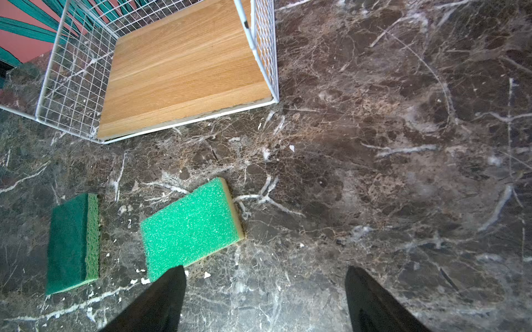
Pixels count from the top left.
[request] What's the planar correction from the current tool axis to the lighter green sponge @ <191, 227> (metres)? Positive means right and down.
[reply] (-0.078, 0.058)
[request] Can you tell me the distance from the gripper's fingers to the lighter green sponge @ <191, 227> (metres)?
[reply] 0.139
